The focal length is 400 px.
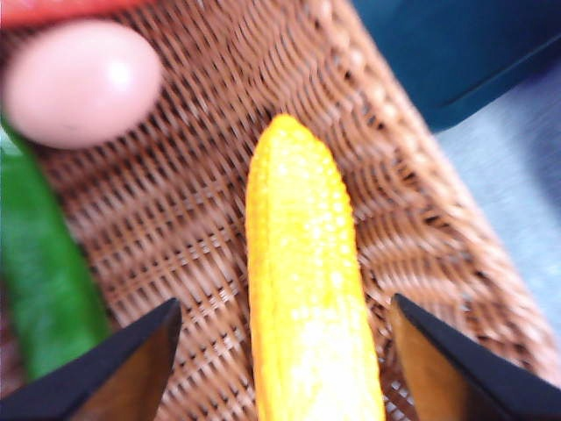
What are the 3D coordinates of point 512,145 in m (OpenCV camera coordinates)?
(0.121, -0.035, 0.215)

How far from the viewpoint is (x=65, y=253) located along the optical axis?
0.157 m

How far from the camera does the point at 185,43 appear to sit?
0.649ft

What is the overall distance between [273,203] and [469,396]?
9.4cm

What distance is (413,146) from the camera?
0.480 feet

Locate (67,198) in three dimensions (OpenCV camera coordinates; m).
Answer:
(-0.101, -0.006, 0.183)

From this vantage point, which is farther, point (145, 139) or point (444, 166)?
point (145, 139)

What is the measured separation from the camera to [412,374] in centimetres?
10.6

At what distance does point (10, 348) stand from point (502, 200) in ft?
0.779

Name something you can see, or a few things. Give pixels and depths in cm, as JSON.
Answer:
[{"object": "orange-yellow corn", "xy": [308, 290], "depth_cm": 14.8}, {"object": "brown wicker basket", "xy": [412, 194], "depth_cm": 15.2}, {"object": "green vegetable", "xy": [39, 281], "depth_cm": 15.2}]

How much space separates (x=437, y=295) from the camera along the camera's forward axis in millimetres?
163

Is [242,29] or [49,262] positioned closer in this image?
[49,262]

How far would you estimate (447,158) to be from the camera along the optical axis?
21.1 centimetres

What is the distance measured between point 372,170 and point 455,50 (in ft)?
0.347

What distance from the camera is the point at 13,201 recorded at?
15.6 cm

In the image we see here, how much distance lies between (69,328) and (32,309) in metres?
0.016

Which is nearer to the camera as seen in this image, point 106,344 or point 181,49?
point 106,344

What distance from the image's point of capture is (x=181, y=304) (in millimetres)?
186
